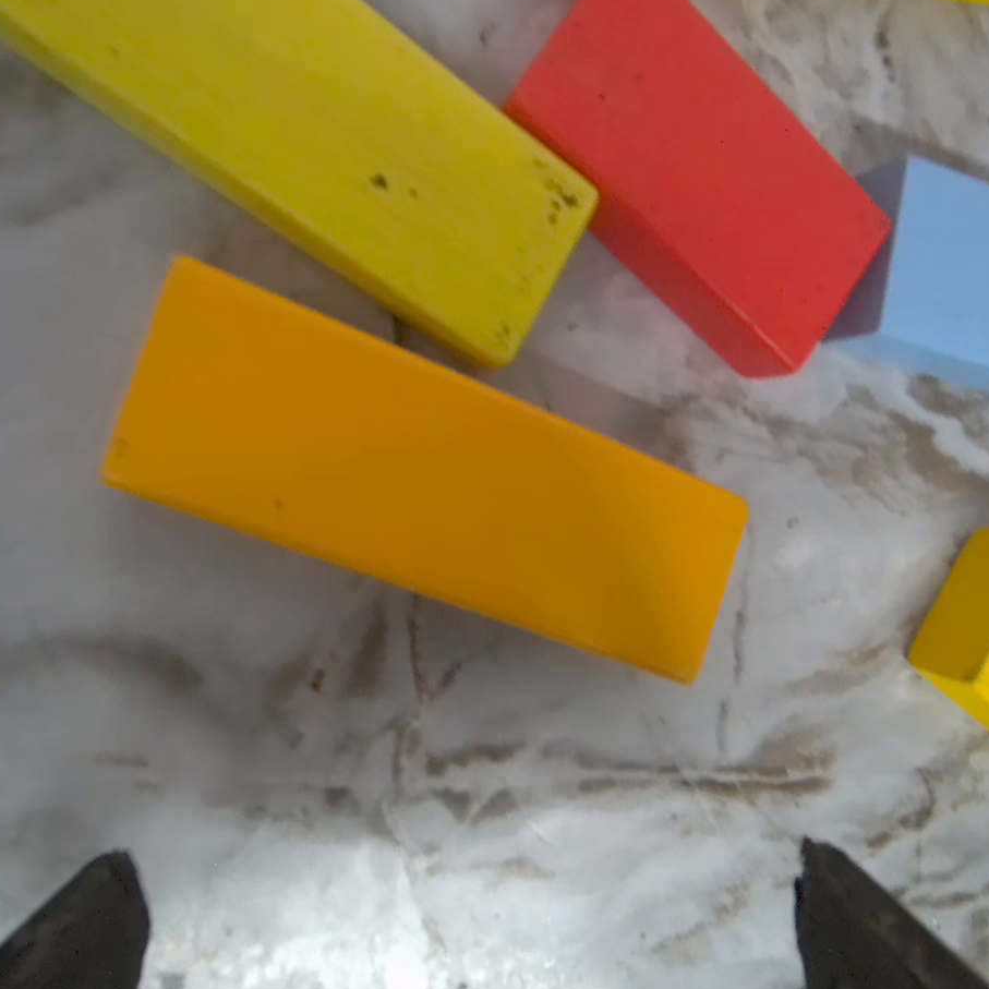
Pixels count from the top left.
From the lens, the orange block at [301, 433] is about 9.9 cm away.
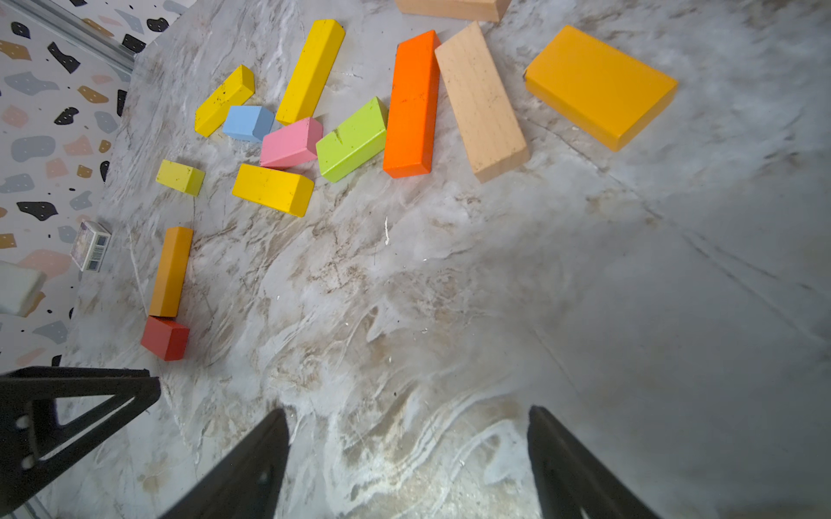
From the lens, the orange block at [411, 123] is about 18.4 cm away.
